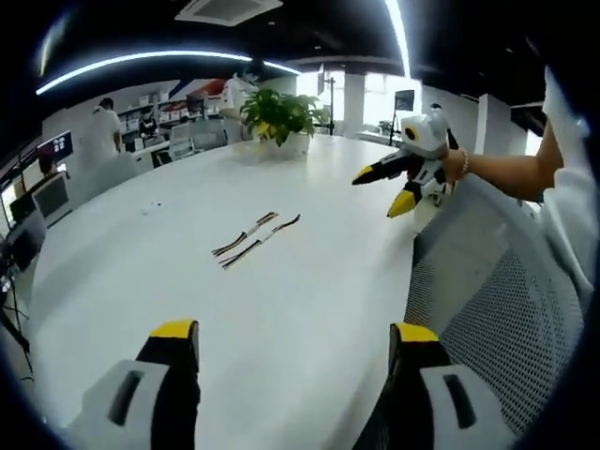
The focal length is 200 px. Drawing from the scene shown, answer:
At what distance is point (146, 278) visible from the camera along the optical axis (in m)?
0.23

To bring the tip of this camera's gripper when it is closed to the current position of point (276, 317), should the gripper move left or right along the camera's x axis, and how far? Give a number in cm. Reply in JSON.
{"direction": "left", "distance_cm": 2.2}

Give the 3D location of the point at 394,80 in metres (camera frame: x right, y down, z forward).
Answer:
(2.348, -3.717, 3.320)

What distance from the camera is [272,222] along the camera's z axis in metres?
0.37

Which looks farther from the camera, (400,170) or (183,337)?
(400,170)

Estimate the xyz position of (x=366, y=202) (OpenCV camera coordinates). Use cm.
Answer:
(16.6, -7.2, 46.1)

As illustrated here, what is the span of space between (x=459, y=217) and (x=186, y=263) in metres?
0.45

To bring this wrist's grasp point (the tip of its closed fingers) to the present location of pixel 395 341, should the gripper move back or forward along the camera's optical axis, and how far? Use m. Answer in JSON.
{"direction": "back", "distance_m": 0.038}

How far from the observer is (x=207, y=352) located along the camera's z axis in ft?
0.53

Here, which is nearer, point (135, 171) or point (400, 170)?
point (400, 170)

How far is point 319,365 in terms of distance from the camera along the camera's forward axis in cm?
15.8

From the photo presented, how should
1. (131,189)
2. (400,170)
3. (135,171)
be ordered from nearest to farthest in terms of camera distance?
(400,170), (131,189), (135,171)

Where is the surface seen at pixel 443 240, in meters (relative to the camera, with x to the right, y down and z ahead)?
(0.243, 0.013, 0.265)

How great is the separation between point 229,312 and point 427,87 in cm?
554.7

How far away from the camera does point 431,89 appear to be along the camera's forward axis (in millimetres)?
2964

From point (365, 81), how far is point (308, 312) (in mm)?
5487

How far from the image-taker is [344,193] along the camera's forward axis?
19.85 inches

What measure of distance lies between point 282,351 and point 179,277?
0.18 m

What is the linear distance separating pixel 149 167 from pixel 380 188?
3.17 metres

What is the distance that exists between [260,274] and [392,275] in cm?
18.8

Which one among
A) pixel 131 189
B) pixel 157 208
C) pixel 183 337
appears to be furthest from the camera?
pixel 131 189

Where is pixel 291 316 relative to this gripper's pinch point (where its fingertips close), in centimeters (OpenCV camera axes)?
(-0.5, 4.3, 8.2)

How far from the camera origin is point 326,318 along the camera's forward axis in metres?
0.20

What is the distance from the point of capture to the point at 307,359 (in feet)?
0.54

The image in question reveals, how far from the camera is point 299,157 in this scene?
0.81 metres

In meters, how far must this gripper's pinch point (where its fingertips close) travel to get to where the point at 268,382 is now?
0.09
